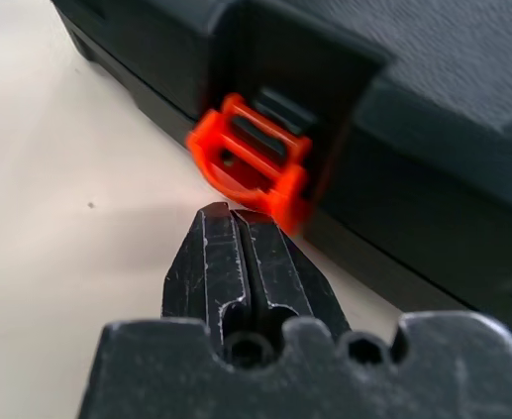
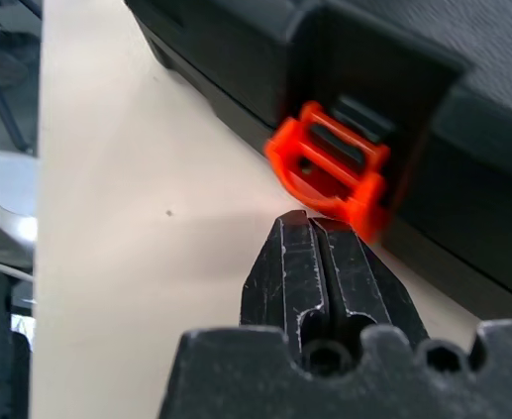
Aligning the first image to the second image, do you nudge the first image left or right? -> right
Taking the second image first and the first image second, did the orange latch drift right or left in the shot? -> left
